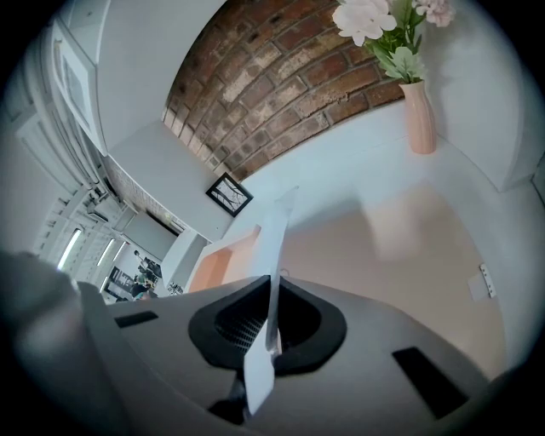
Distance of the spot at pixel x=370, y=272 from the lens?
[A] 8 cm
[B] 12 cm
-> B
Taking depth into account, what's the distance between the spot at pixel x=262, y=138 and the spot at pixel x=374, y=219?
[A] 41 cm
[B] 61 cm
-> A
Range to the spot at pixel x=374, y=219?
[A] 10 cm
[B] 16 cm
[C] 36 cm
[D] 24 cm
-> B
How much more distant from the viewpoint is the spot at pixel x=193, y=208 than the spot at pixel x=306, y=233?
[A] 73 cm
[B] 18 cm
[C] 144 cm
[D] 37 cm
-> B
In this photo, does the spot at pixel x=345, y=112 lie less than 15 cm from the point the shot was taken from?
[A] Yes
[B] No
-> B
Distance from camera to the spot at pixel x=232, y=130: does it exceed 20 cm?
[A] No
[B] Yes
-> B
